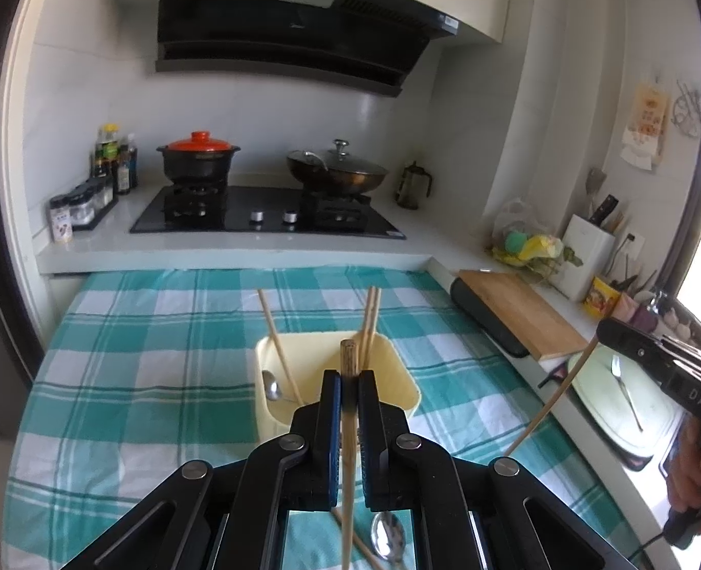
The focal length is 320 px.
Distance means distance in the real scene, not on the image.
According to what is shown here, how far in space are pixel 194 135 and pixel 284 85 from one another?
435 mm

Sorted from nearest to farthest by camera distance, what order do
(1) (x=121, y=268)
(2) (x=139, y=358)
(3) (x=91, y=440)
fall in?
1. (3) (x=91, y=440)
2. (2) (x=139, y=358)
3. (1) (x=121, y=268)

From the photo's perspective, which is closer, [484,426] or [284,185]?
[484,426]

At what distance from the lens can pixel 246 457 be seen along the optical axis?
32.4 centimetres

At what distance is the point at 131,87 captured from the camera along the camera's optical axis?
753 millimetres

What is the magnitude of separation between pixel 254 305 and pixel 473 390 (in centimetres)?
43.1

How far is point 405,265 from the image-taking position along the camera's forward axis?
82.6 centimetres

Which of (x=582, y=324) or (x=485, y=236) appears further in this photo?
(x=485, y=236)

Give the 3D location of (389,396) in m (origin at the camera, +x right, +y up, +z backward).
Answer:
(0.045, -0.129, -0.349)

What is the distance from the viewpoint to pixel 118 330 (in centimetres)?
43.7

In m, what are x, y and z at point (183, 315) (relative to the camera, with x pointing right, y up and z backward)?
(-0.301, -0.052, -0.512)

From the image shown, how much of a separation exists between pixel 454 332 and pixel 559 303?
408 mm

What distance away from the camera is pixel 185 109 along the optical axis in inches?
35.14

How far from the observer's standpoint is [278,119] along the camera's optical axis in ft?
3.398

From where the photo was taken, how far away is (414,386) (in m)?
0.323

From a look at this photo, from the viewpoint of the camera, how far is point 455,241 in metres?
0.991

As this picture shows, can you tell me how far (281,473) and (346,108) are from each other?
1259 millimetres

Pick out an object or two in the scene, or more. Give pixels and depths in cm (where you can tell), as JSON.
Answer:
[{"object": "red-lidded pot", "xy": [199, 157], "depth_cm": 71.9}, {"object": "teal checked cloth", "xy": [144, 370], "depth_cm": 38.8}, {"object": "cream utensil holder", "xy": [400, 370], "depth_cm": 34.8}, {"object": "wok", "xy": [338, 170], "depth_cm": 80.9}, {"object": "wooden chopstick", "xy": [347, 478]}, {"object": "loose spoon", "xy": [388, 539], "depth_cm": 25.4}]
